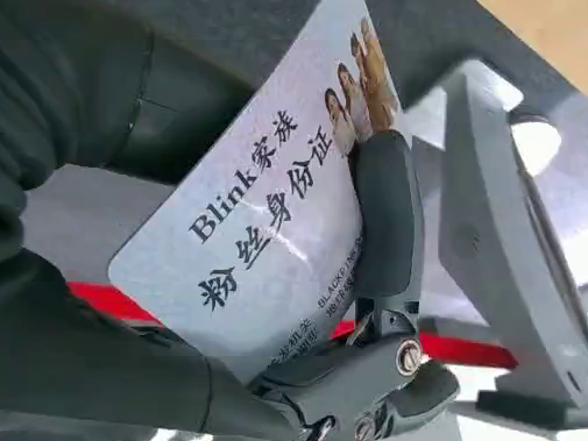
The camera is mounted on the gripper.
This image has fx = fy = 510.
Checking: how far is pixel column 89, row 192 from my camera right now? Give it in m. 1.833m, roughly.
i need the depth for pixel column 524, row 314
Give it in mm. Pixel column 524, row 314 sits about 1073mm away.
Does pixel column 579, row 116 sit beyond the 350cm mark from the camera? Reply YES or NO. NO
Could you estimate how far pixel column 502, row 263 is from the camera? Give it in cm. Somewhere near 115.8cm.
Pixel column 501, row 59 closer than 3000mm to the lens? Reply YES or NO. YES
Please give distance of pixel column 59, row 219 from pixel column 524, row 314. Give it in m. roughly 1.612m
